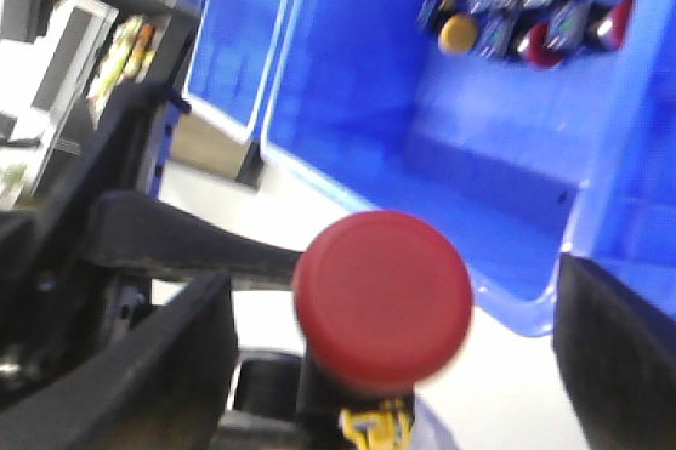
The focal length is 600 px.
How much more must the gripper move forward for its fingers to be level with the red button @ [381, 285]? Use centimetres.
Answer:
0.9
